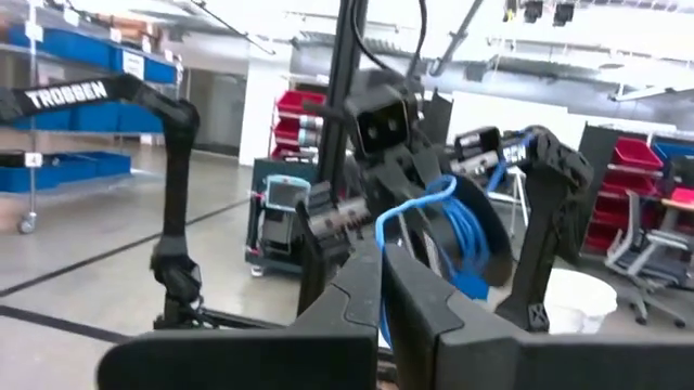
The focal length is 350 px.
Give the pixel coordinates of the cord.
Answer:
[382, 241]

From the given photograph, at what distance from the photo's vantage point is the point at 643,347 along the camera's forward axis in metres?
0.034

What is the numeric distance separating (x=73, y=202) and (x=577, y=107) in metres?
6.328

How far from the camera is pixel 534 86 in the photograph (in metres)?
4.906

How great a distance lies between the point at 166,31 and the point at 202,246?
400.4 centimetres

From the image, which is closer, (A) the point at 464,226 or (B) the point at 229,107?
(A) the point at 464,226

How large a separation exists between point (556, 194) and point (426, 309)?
525mm

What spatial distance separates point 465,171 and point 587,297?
5.504ft

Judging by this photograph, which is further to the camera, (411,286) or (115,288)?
(115,288)

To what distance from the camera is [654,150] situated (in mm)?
3928

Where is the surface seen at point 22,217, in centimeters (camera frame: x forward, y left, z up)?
(274.0, 257.1, -16.1)

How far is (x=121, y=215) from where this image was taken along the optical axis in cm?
348.2

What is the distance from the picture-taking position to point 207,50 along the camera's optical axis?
544.8cm

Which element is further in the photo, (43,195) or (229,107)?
(229,107)

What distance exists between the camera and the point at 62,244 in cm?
264.2

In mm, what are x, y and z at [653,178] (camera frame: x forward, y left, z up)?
(3667, -3213, 197)

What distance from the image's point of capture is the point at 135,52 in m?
3.530

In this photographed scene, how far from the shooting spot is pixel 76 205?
356.7cm
